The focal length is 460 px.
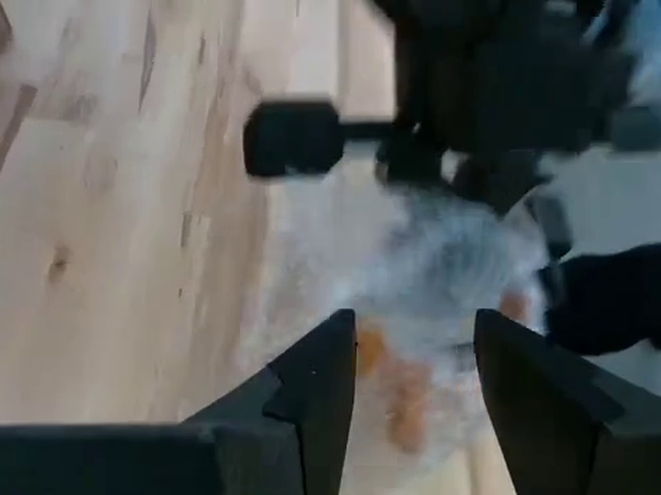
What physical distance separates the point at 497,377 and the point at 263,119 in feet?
0.479

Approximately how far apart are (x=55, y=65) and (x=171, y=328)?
241mm

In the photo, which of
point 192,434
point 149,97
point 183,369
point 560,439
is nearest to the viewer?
point 192,434

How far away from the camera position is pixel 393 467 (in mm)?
282

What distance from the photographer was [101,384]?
27.8cm

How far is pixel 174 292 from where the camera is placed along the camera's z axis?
0.312 meters

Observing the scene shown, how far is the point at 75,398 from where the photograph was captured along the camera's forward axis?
10.71 inches

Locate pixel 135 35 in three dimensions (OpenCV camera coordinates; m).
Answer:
(-0.168, -0.185, 0.414)

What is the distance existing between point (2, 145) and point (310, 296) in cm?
23.9

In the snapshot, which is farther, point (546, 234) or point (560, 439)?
point (546, 234)

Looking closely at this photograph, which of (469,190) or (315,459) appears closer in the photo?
(315,459)

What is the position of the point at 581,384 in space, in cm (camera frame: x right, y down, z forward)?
(3.8, 2.1, 6.4)

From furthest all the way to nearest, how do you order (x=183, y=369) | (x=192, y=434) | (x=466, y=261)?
(x=183, y=369) → (x=466, y=261) → (x=192, y=434)

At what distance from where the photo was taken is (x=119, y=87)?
38.4cm

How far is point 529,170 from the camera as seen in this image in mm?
205

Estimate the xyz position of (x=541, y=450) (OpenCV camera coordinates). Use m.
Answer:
(0.034, 0.033, 0.069)

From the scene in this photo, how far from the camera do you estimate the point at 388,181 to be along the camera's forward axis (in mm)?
210

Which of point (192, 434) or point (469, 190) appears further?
point (469, 190)

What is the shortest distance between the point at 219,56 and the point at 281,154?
0.273 meters

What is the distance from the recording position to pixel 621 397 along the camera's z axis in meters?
0.060

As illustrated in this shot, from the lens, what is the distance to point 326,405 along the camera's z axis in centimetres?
7.1

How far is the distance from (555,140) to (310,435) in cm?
15.3

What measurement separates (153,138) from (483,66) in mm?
286
